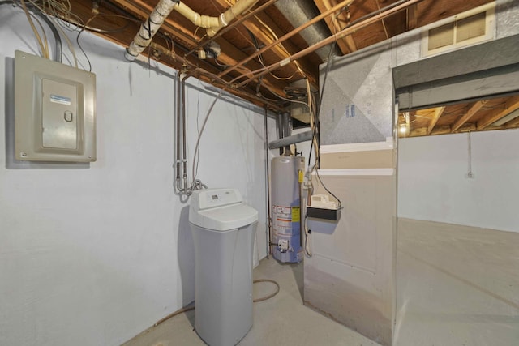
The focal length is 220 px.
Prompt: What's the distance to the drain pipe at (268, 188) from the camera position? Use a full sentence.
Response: In this image, the depth of the drain pipe at (268, 188) is roughly 291.8 centimeters.

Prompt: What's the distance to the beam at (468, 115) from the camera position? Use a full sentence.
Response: In this image, the depth of the beam at (468, 115) is roughly 329.4 centimeters.

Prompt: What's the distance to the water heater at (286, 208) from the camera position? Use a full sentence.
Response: In this image, the depth of the water heater at (286, 208) is roughly 266.7 centimeters.

